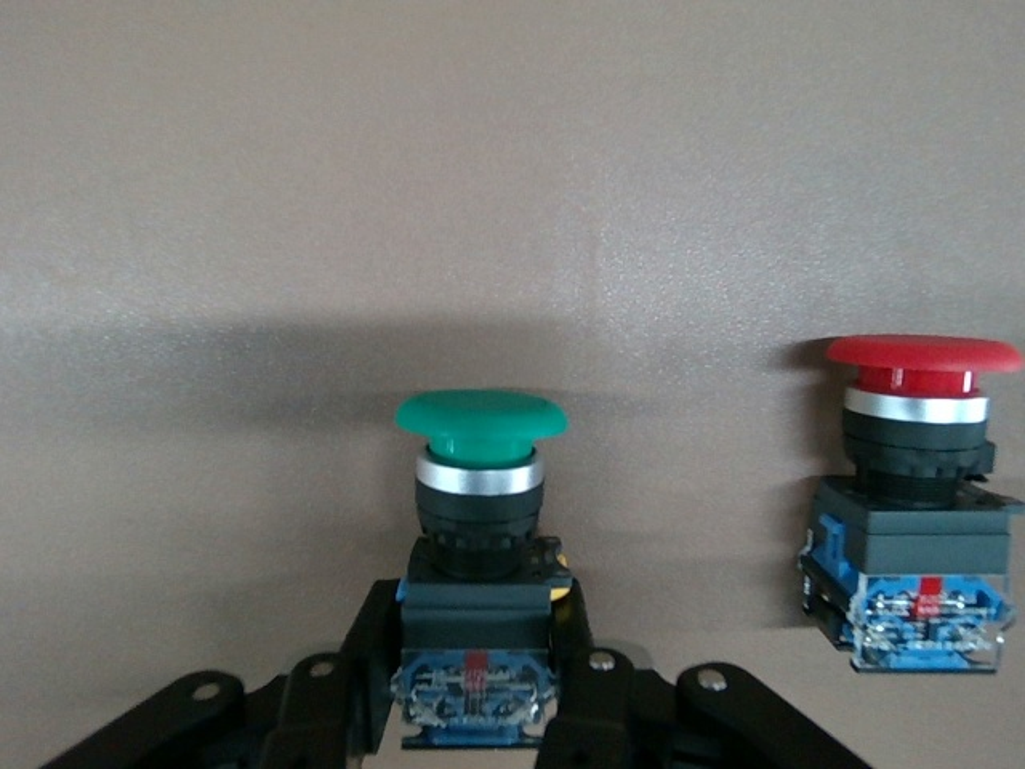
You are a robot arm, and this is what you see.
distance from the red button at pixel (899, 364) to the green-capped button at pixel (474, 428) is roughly 9.6 centimetres
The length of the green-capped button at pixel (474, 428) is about 3.5 centimetres.
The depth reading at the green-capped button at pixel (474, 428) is 12.7 centimetres.
